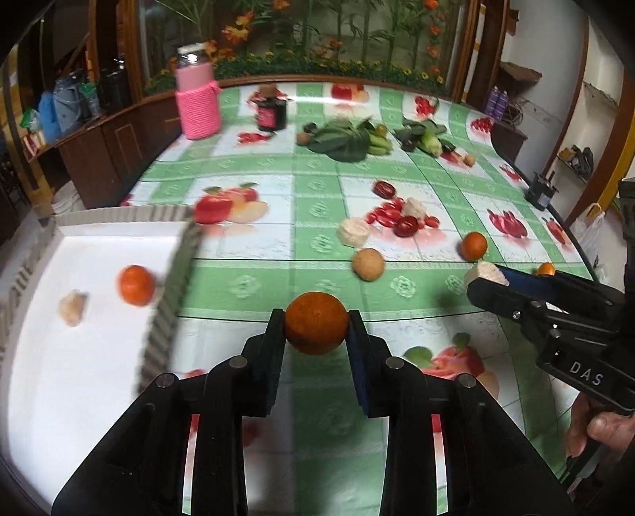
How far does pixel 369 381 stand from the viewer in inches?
2.87

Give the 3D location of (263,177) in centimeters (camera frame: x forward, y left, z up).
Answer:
(29.8, 6.6, 10.5)

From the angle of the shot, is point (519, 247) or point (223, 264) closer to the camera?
point (223, 264)

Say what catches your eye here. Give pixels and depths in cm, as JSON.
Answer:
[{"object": "table", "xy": [318, 178], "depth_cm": 30.1}]

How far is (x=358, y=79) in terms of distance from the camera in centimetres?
98.8

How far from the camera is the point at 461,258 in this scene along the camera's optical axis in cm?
23.1

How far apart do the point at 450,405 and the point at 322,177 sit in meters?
0.29

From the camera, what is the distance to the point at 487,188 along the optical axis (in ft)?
1.14

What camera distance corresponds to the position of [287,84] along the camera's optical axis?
0.46 m

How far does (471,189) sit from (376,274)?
28.1cm

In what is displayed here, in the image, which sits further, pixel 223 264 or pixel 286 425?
pixel 223 264

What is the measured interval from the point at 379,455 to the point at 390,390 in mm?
97

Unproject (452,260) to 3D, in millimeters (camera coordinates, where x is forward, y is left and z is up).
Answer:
(228, -144, -1)

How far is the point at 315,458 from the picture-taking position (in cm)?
11.5

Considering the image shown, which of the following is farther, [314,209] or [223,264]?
[314,209]

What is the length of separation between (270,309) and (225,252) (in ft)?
0.24

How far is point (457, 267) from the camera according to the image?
22.2 cm

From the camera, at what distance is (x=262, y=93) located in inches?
13.76
